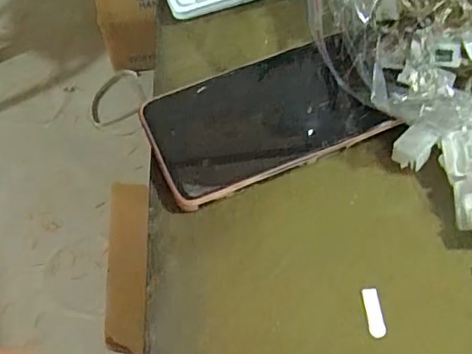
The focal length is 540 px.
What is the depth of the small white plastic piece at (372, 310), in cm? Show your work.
Endpoints: (369, 288), (379, 339)
Real span ≈ 2.7 cm
Span in the image = sqrt((379 - 369)^2 + (339 - 288)^2) = 52 px
Distance = focal length * real span / span in the image = 540 * 2.7 / 52 = 28.0 cm
